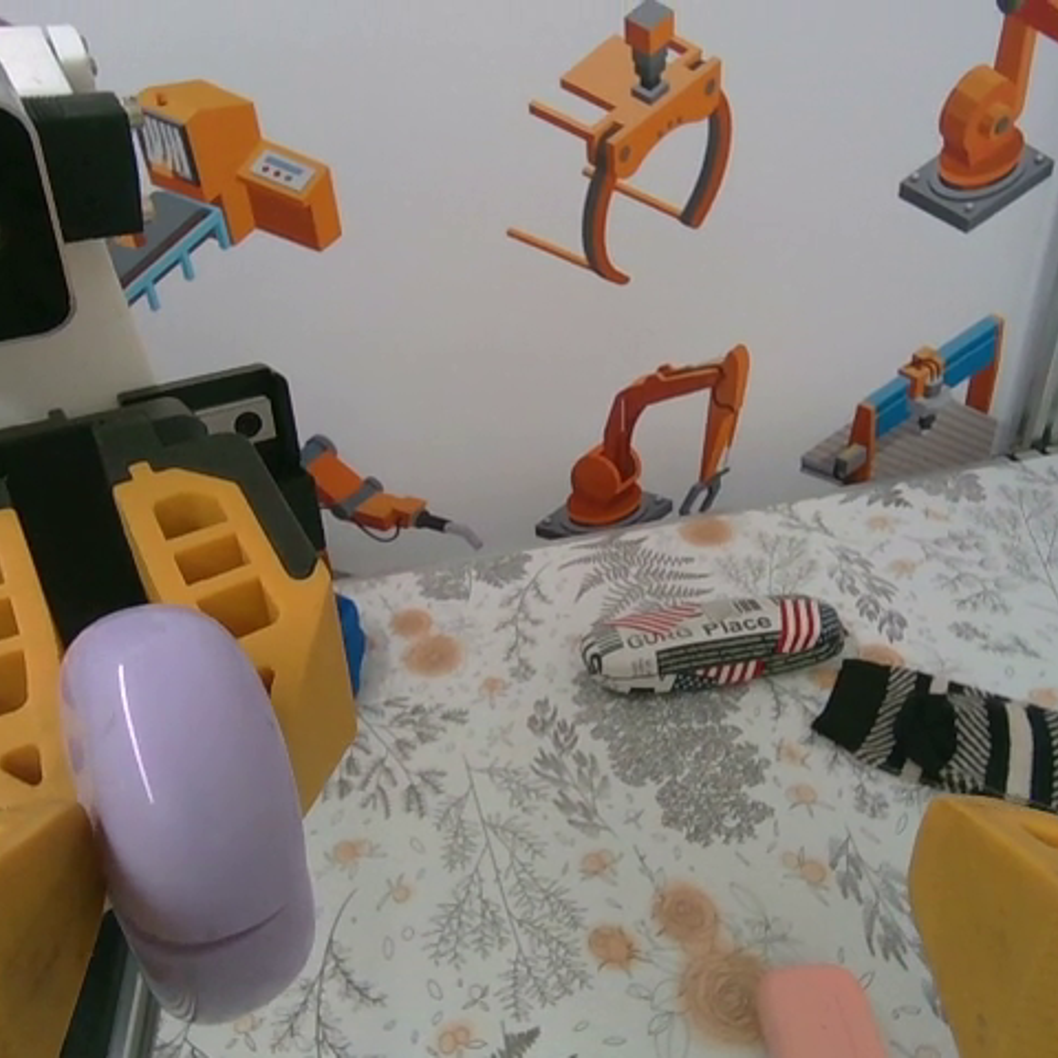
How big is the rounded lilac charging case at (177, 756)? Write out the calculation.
Real span ~ 4.9 cm
Edges: (133, 610), (254, 1008)
Span in the image = sqrt((254 - 133)**2 + (1008 - 610)**2) = 416 px
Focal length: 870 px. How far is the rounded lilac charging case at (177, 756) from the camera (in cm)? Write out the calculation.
Depth = focal length * real span / span in the image = 870 * 4.9 / 416 = 10.2 cm
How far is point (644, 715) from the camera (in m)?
0.524
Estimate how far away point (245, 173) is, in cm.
57.8
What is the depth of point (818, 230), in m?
0.670
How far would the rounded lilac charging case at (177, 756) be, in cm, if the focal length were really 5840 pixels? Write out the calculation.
Depth = focal length * real span / span in the image = 5840 * 4.9 / 416 = 68.8 cm
